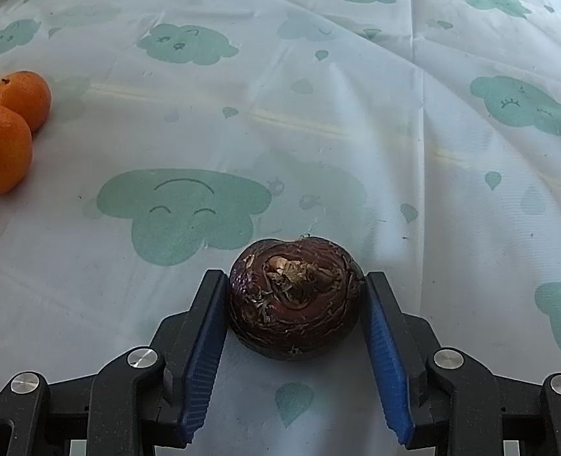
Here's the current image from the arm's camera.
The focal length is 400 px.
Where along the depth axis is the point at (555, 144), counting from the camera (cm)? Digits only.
16
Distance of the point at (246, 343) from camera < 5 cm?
no
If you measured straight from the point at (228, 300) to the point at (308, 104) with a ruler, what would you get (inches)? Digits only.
4
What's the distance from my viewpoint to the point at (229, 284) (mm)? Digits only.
117
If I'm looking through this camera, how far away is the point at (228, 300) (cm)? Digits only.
11
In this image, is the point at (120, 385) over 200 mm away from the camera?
no
